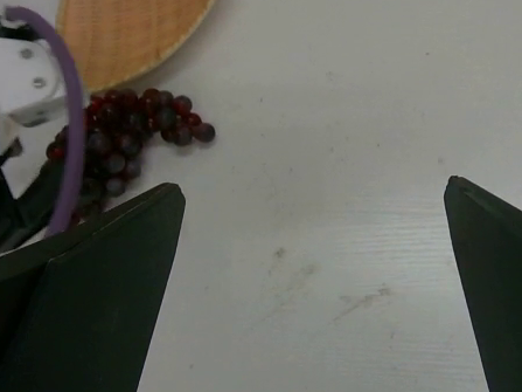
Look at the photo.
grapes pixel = column 129, row 133
